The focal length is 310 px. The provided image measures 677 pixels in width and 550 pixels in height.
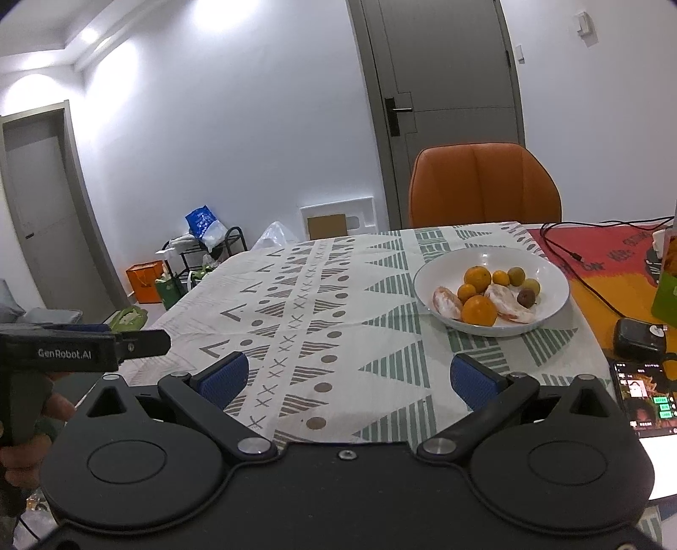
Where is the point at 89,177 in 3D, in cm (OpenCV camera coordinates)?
(-223.5, -88.8, 193.2)

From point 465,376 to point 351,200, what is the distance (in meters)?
1.819

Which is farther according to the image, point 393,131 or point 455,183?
point 393,131

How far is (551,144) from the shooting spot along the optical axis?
1.198 meters

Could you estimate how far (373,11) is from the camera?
1314 mm

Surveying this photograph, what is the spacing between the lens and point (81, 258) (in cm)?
199.5

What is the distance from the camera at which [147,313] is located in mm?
2264

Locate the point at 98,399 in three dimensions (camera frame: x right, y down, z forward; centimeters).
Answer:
(-7.0, 3.4, 6.3)

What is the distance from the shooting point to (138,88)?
164.7 cm

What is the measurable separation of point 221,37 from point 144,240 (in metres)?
1.709

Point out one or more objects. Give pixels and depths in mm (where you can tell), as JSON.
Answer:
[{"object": "fruits", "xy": [486, 292]}, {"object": "white bowl", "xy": [554, 302]}, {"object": "tabletop", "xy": [338, 304], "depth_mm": 460}]

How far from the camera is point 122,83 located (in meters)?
1.628

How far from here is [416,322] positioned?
0.385 meters

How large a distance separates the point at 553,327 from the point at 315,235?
5.675 feet

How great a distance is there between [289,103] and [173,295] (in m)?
1.618

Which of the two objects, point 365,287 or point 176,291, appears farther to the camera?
point 176,291

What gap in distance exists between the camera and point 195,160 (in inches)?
74.44

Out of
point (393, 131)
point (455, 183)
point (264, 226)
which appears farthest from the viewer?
point (264, 226)
